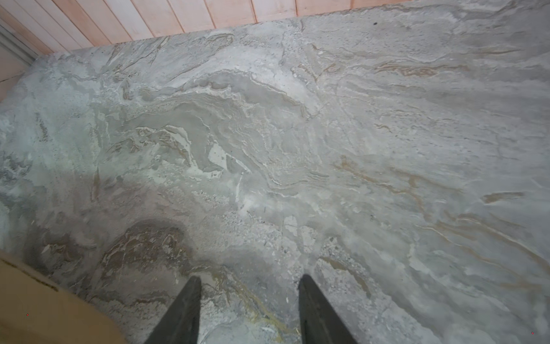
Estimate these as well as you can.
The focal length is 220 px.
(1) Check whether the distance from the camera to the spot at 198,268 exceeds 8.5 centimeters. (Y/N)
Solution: Y
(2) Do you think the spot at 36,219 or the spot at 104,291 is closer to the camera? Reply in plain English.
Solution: The spot at 104,291, by the look of it.
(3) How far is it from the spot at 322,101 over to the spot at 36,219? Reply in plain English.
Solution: Roughly 41.5 centimeters in a straight line.
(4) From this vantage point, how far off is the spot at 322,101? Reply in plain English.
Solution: It's roughly 24.0 centimeters from the lens.
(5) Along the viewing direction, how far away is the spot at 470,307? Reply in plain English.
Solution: The spot at 470,307 sits about 15.5 centimeters away.
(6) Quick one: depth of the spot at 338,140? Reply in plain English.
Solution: About 21.7 centimeters from the camera.
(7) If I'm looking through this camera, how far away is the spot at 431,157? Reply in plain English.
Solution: Depth: 19.4 centimeters.
